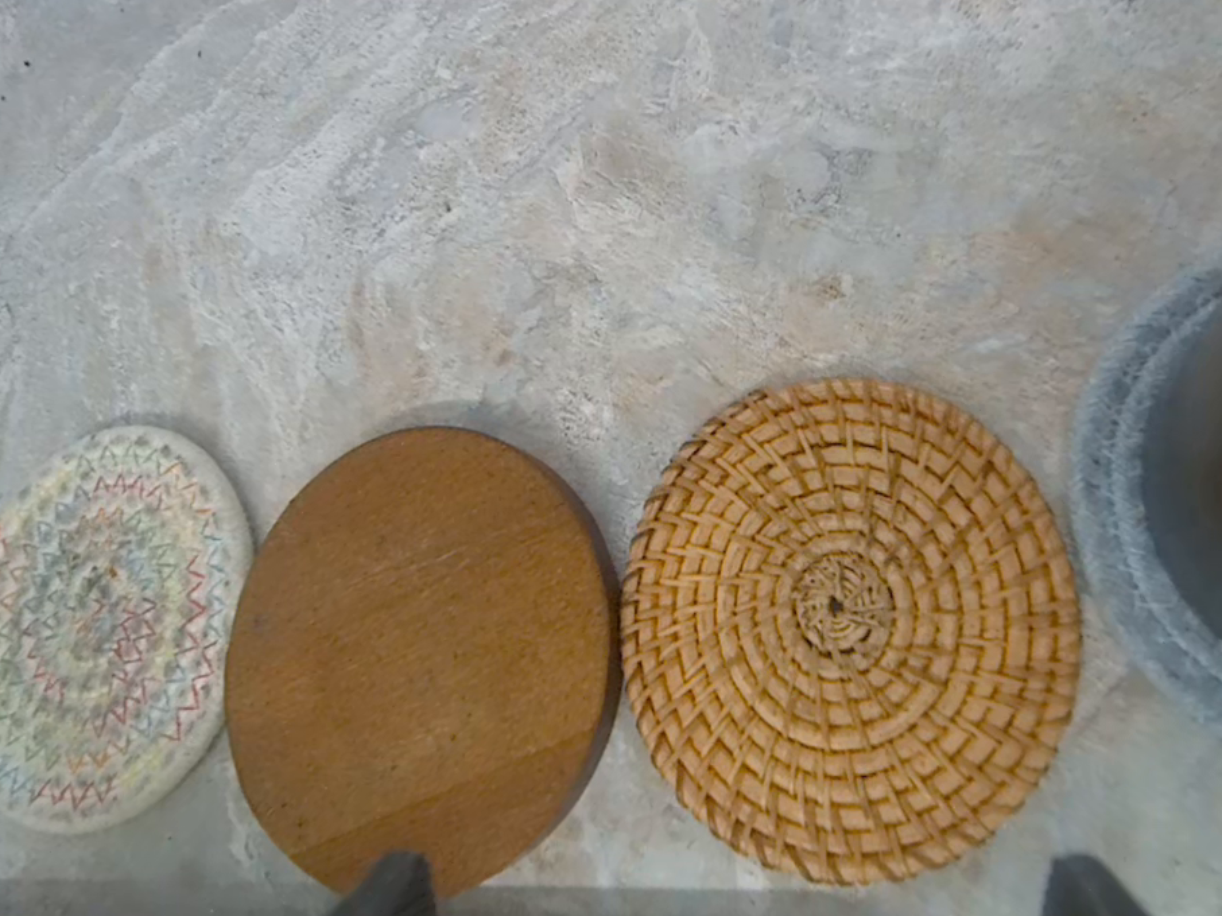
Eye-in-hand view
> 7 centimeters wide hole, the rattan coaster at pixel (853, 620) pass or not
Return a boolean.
False
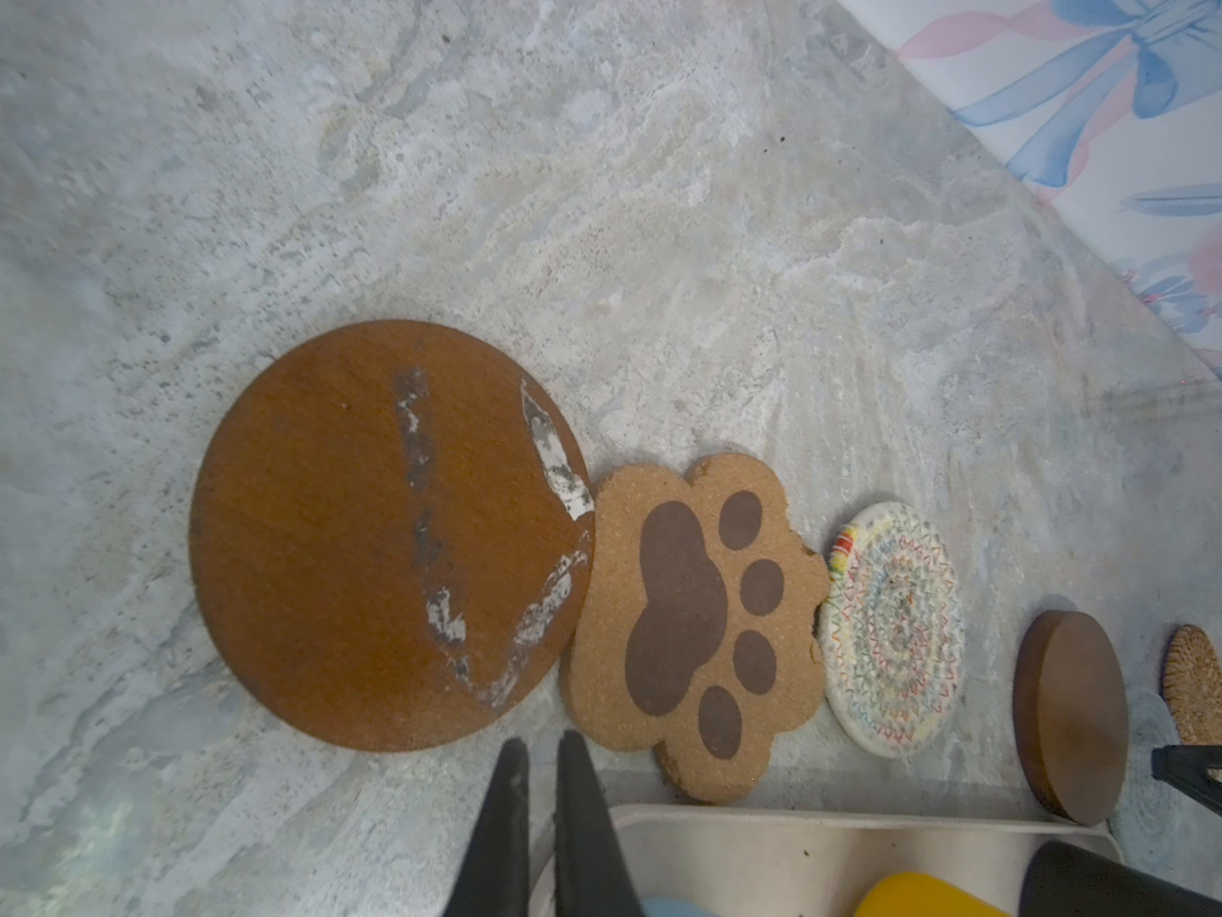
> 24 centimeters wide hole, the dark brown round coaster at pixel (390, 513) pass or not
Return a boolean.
True
